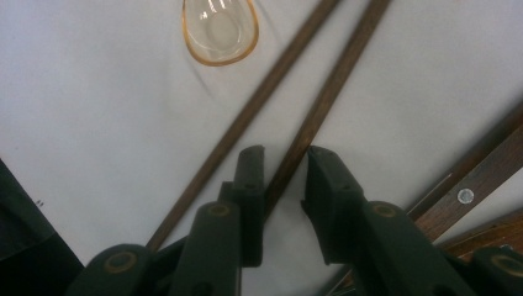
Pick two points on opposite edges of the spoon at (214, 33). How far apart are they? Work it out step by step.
Physical span ≈ 2.9 cm
Endpoints: (183, 33), (257, 33)
Span in the image = 257 − 183 = 74 px
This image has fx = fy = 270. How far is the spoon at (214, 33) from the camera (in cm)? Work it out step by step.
Distance from the camera = focal length × physical span / span in the image = 270 × 2.9 / 74 = 10.6 cm
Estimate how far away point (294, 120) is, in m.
0.109
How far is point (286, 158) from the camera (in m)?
0.110
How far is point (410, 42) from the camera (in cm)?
10.5
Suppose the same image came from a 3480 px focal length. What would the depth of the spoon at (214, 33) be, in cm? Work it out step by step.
Distance from the camera = focal length × physical span / span in the image = 3480 × 2.9 / 74 = 136.4 cm
